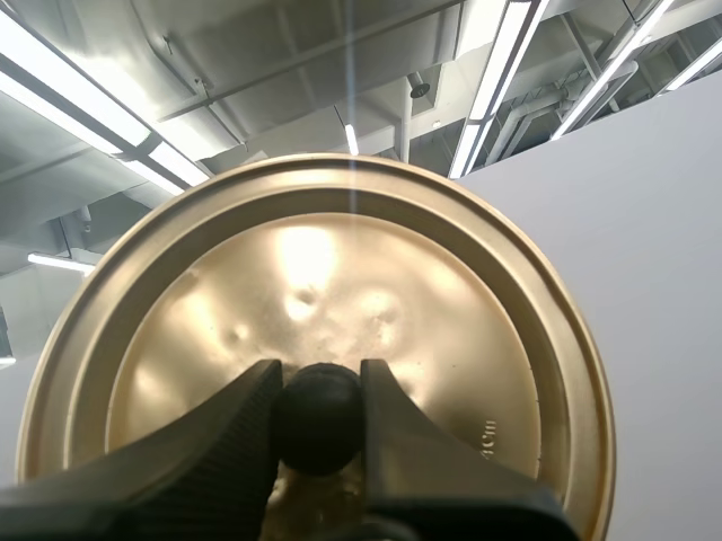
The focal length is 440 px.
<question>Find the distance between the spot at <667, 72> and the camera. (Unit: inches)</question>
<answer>138.4</answer>
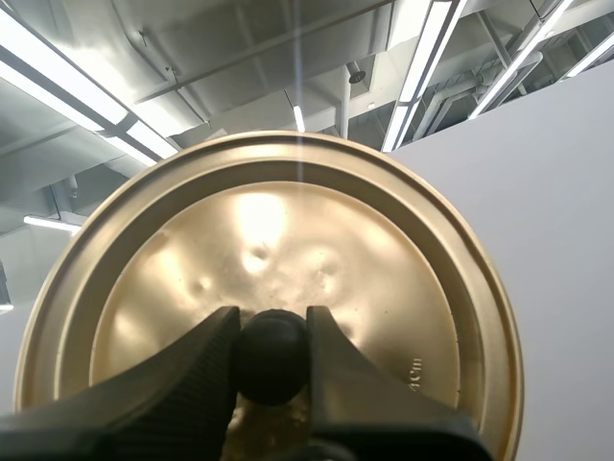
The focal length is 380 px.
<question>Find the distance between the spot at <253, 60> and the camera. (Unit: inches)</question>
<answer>85.6</answer>
